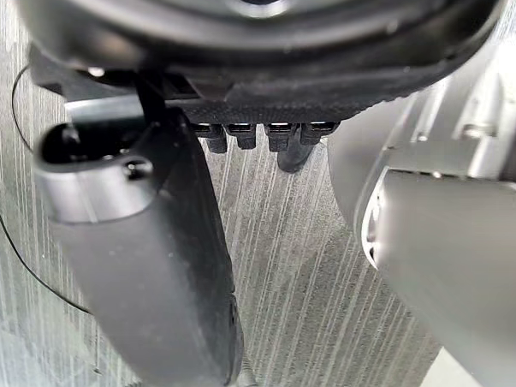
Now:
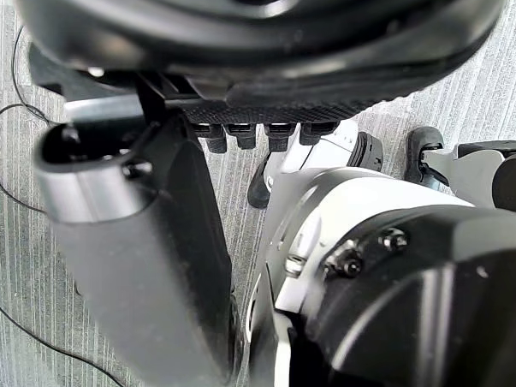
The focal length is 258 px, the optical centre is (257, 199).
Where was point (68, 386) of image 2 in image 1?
[94, 346]
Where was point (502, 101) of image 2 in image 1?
out of view
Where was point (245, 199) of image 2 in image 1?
[276, 161]
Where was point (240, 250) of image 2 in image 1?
[268, 215]
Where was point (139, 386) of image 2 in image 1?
hidden
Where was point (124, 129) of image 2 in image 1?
on the gripper
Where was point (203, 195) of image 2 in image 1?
on the gripper
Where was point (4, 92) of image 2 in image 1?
hidden
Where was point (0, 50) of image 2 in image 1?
hidden
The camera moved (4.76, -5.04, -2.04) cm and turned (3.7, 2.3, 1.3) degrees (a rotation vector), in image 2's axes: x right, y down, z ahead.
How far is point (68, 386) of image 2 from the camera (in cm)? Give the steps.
In image 1: (94, 346)
Lens distortion: small
Corrected for the turn = (94, 346) rotated by (-3.7, -2.3, -1.3) degrees = (76, 378)
Disparity in x = 76 − 68 = 8 px, too small to triangulate
Depth ≈ 79.1 cm
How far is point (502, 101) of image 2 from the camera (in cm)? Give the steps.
In image 1: out of view, so can't triangulate
Depth ≈ 52.6 cm
